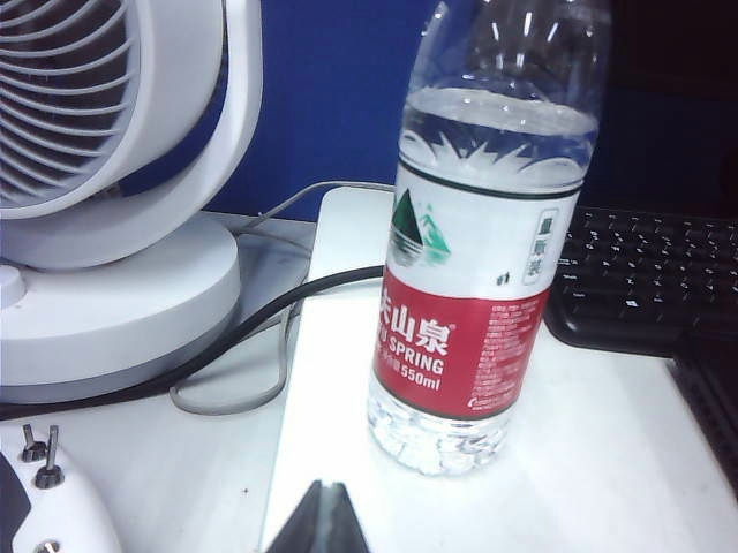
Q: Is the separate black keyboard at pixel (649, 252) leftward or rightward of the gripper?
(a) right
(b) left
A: a
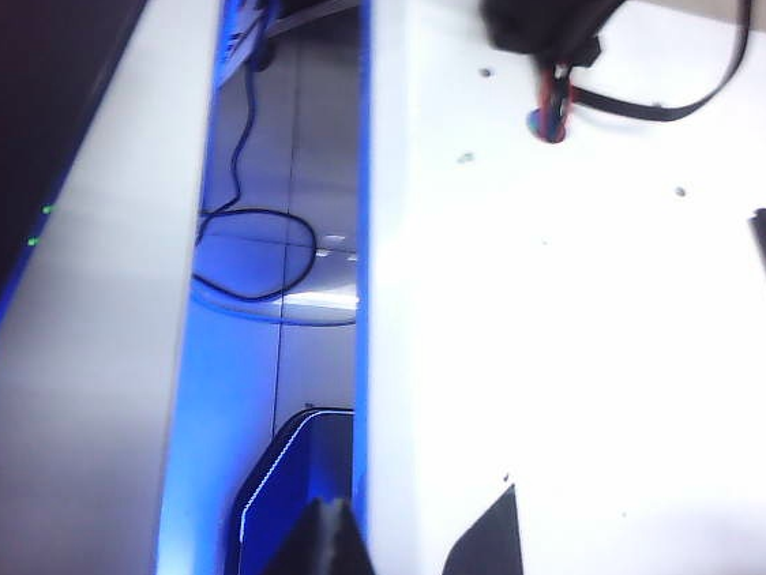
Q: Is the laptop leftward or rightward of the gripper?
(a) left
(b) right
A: a
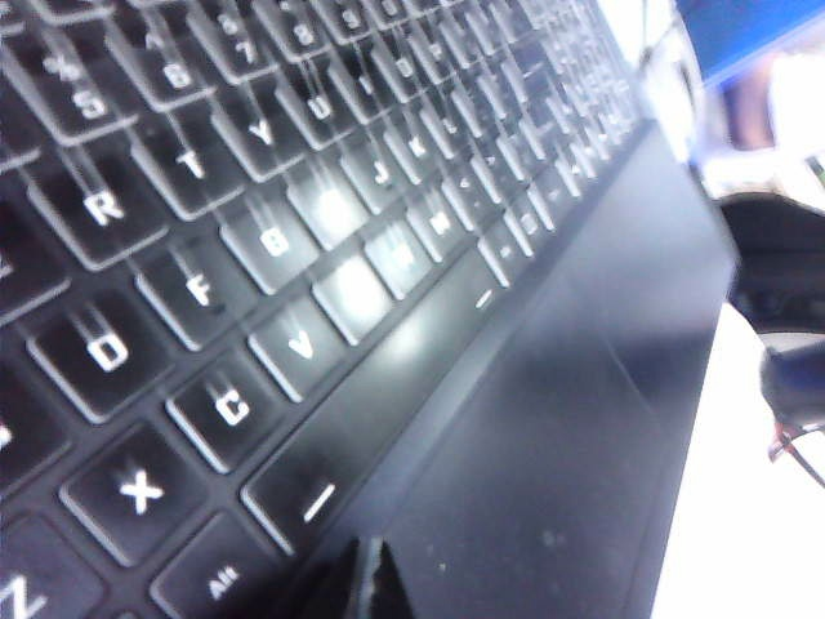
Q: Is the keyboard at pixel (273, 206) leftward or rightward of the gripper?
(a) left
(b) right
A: a
